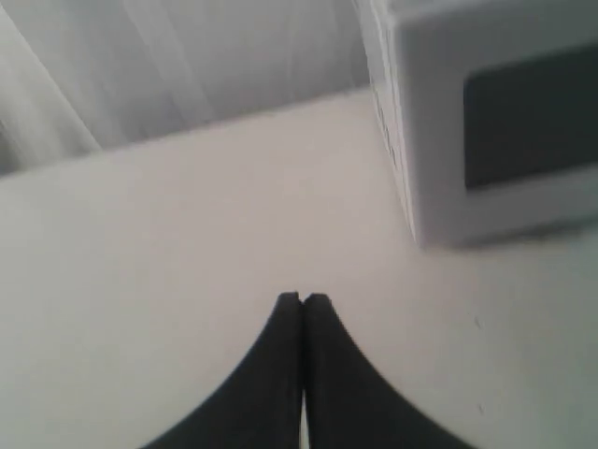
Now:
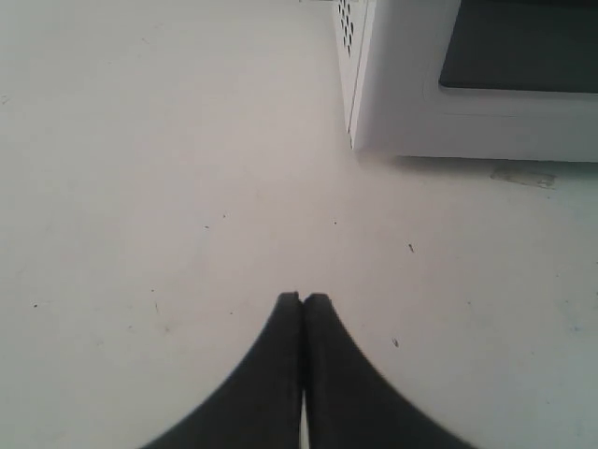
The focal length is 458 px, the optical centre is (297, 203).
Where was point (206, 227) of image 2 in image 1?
hidden
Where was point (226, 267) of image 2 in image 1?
hidden
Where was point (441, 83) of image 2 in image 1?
[467, 186]
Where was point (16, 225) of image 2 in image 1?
[209, 343]
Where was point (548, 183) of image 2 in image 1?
[580, 230]
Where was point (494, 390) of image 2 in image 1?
[549, 412]
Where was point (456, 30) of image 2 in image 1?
[469, 159]
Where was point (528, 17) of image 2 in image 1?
[519, 141]
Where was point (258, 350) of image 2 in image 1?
on the gripper
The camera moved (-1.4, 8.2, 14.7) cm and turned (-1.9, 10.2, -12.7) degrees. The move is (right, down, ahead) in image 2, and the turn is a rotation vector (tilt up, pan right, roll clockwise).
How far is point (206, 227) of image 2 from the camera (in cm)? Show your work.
Match in image 1: hidden, so can't triangulate
Depth by eye ≈ 32.6 cm
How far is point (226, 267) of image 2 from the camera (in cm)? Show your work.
Match in image 1: hidden, so can't triangulate
Depth by eye ≈ 29.8 cm
